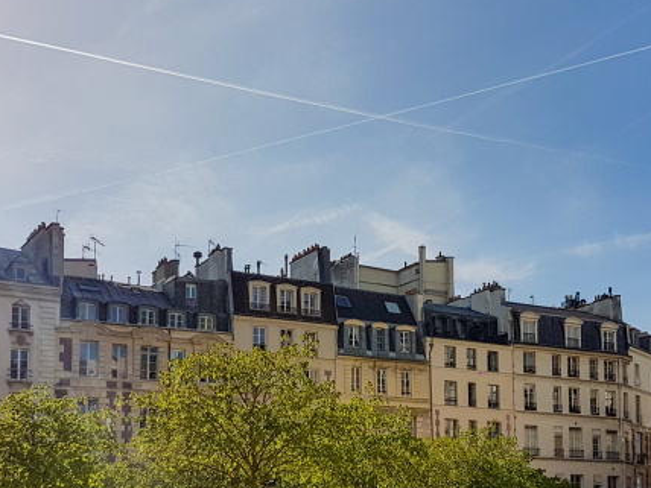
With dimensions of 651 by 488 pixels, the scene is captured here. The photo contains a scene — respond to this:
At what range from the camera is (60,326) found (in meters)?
60.0

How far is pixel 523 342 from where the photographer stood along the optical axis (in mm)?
79415

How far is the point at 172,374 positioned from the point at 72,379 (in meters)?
32.6

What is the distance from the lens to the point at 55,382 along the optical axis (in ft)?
195

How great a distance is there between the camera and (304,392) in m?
28.5

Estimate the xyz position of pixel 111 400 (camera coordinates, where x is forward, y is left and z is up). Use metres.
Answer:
(60.84, 11.12, -8.16)

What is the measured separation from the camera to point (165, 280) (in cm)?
6772

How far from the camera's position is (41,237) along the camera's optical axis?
61.3 meters

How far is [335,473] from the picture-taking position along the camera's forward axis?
35.2m

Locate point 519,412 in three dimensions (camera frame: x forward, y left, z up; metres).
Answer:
(78.11, -12.96, -11.29)

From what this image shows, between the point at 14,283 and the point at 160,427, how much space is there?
3257 centimetres

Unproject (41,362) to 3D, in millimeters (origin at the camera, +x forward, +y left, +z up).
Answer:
(59113, 14335, -5999)

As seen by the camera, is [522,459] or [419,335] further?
[419,335]

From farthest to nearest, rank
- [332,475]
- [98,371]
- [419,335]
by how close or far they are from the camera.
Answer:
[419,335] > [98,371] > [332,475]

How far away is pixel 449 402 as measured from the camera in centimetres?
7470

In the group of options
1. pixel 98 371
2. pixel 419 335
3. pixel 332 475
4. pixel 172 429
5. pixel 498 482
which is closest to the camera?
pixel 172 429

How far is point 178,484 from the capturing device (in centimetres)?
4067

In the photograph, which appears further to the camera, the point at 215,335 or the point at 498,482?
the point at 215,335

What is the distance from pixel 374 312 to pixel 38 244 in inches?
856

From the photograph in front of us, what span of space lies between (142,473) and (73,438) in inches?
530

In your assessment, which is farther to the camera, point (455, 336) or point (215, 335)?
point (455, 336)

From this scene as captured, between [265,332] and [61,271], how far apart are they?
12495 millimetres

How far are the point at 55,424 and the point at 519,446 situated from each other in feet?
169
